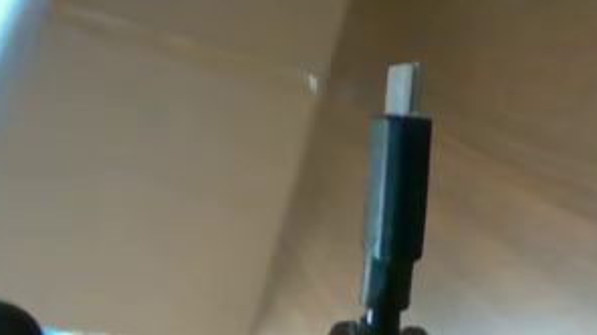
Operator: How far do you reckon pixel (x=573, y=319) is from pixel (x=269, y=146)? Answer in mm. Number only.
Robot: 570
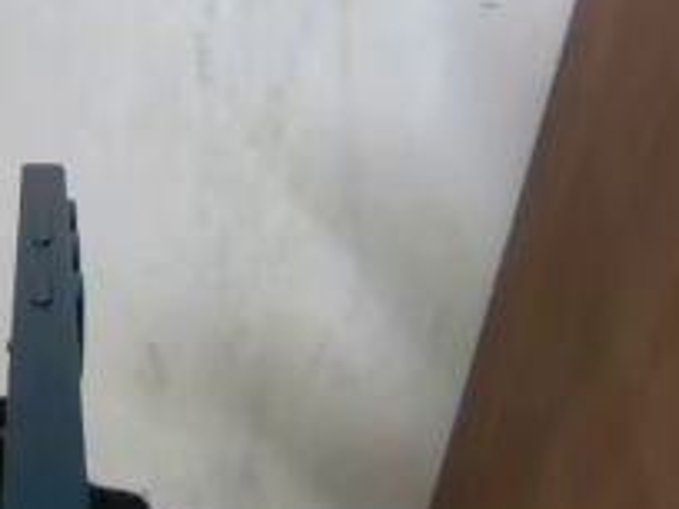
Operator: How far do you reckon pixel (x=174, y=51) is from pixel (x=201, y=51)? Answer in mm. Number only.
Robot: 11
